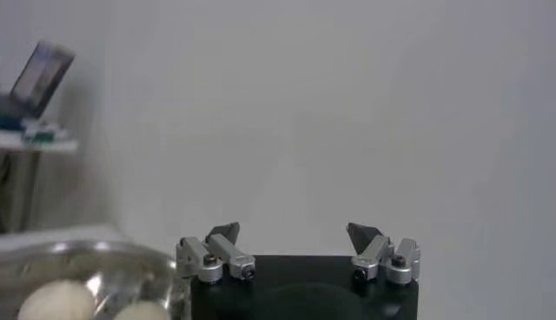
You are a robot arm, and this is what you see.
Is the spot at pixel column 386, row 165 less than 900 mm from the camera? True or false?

True.

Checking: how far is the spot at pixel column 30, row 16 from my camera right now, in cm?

116.1 cm.

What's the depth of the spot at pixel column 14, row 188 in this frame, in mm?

1217 mm.

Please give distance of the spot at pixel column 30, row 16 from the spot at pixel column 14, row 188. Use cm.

72.0 cm.

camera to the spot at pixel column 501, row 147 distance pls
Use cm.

34.0 cm.

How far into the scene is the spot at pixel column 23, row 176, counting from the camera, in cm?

121.6 cm.

